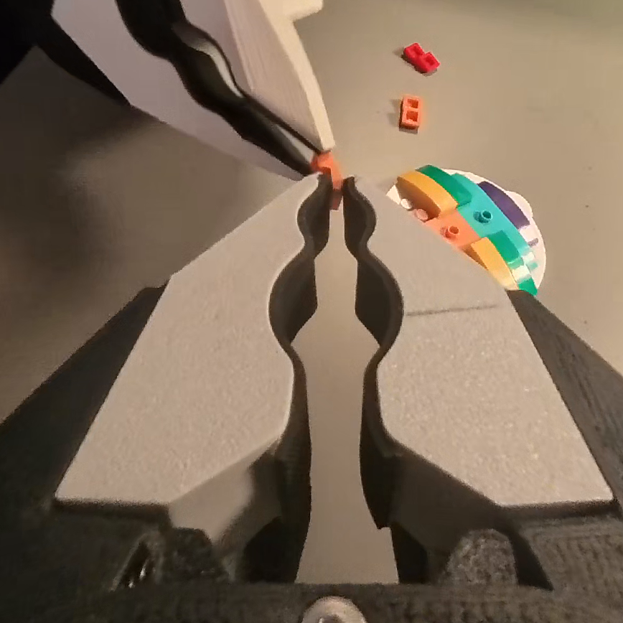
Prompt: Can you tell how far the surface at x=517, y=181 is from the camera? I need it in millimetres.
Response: That's 229 millimetres.

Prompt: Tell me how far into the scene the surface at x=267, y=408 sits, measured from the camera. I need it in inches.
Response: Around 3.1 inches.

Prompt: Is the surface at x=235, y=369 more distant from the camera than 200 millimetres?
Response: No

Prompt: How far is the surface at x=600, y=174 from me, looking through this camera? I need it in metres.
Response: It's about 0.238 metres away.

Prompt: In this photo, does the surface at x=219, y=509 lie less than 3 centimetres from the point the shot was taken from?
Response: No

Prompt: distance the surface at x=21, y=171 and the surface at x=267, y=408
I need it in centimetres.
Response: Approximately 16.2 centimetres.

